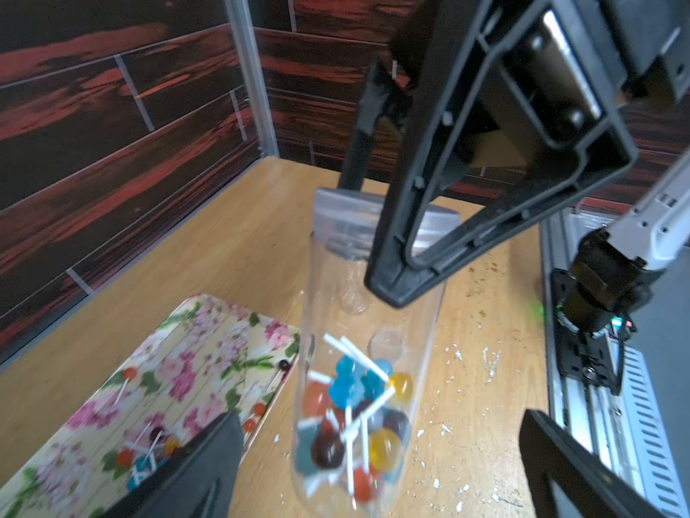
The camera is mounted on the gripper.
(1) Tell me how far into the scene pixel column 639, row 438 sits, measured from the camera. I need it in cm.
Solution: 31.6 centimetres
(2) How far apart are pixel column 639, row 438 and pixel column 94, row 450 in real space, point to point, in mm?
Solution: 639 millimetres
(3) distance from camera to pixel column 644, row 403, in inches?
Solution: 13.4 inches
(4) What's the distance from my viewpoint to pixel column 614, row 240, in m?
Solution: 0.329 metres
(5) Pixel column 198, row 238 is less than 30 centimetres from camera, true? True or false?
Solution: false
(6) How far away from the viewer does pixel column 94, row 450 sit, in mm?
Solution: 353 millimetres
